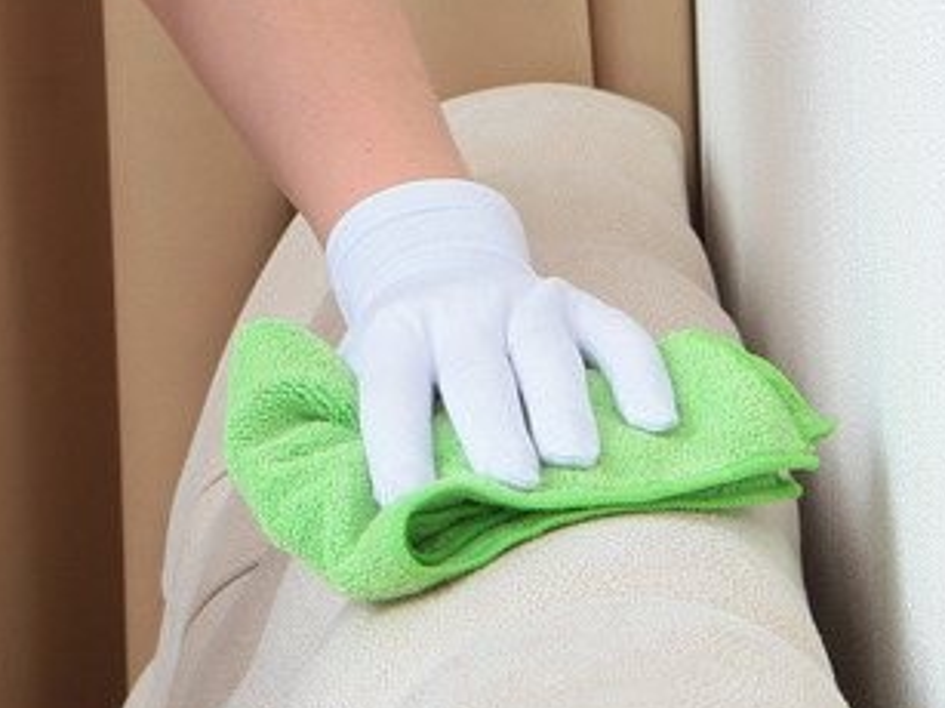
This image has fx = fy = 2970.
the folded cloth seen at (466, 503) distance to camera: 110.7 centimeters.
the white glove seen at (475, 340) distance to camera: 120.4 centimeters.
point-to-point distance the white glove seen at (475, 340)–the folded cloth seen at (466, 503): 11.5 centimeters.
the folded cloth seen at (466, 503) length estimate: 22.6 centimeters.
